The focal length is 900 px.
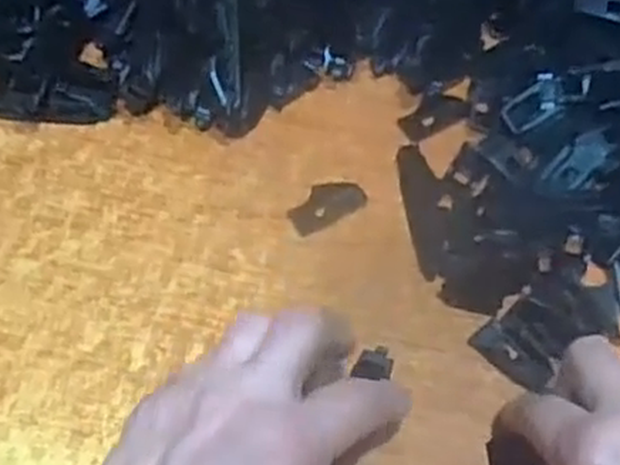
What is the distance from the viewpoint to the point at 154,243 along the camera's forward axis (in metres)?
0.480

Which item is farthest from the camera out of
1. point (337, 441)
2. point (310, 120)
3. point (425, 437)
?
point (310, 120)

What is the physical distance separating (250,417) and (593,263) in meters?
0.218

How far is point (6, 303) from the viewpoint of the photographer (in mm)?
457

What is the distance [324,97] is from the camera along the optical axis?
21.23 inches

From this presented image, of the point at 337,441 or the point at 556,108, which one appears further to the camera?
the point at 556,108

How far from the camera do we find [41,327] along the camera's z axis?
0.448m

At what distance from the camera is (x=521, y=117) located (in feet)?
1.630

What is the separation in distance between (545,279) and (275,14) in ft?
0.709

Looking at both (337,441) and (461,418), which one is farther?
(461,418)

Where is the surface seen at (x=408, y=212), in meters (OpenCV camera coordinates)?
(0.053, -0.011, 0.484)

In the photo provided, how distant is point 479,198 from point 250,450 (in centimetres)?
21.9

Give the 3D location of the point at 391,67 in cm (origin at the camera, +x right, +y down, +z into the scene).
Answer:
(4.9, -9.8, 54.4)

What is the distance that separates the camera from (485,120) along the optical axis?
52.1cm

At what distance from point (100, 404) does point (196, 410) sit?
0.108m

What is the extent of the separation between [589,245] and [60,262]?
27.3 centimetres

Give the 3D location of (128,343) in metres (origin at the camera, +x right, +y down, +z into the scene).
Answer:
(-0.088, 0.054, 0.442)

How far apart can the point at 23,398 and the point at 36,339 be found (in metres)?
0.032

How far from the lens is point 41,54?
0.532 metres

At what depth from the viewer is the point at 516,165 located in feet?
1.592

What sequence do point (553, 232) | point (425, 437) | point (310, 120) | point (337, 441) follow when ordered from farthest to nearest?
1. point (310, 120)
2. point (553, 232)
3. point (425, 437)
4. point (337, 441)

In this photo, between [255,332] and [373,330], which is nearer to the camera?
[255,332]

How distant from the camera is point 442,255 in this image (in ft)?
1.533
